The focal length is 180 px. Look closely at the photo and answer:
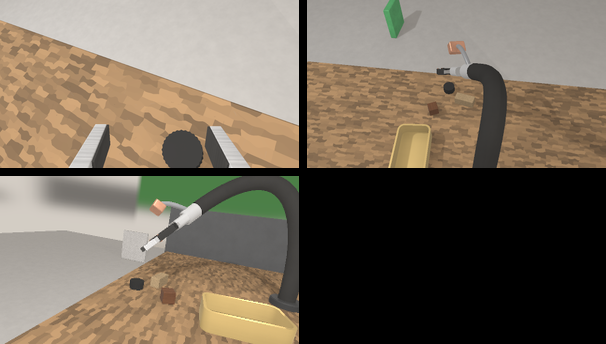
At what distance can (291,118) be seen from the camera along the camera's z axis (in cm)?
74.3

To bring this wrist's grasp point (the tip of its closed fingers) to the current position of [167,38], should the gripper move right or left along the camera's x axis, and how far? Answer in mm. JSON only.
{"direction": "right", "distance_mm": 104}

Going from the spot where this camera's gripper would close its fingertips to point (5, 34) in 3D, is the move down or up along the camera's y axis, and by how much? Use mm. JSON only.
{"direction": "up", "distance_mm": 153}

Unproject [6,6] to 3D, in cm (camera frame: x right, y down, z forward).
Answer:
(-148.9, -81.2, 192.8)

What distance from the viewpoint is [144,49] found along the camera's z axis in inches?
44.41

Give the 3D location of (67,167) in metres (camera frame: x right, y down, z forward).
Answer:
(-0.110, 0.112, 0.248)

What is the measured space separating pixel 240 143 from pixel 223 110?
0.135 feet

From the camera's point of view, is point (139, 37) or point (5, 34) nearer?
point (5, 34)

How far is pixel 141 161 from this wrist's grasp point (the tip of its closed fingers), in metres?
0.13

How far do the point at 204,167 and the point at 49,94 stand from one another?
27.2 cm

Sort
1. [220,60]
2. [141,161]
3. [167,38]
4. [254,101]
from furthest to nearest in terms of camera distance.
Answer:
[167,38], [220,60], [254,101], [141,161]

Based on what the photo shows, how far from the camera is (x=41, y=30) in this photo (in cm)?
153.7

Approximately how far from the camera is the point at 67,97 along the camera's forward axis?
305mm

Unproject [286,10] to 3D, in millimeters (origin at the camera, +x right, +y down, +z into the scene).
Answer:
(729, -394, 982)

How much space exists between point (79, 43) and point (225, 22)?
0.98 m

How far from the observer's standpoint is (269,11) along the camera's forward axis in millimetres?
1009

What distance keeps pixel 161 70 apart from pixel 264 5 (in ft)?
2.25

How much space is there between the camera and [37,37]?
411 millimetres

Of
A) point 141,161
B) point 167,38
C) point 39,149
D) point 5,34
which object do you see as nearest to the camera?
point 141,161

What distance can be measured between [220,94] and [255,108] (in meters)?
0.15

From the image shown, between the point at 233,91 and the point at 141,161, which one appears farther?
the point at 233,91

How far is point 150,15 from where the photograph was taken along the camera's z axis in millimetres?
1252

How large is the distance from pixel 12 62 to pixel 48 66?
4.06 inches

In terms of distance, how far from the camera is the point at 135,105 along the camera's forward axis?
0.864 ft

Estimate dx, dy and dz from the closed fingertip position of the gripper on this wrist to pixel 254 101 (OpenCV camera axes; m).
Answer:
(0.455, 0.044, 0.701)

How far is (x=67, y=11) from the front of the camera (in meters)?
1.56

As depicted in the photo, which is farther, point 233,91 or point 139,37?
point 139,37
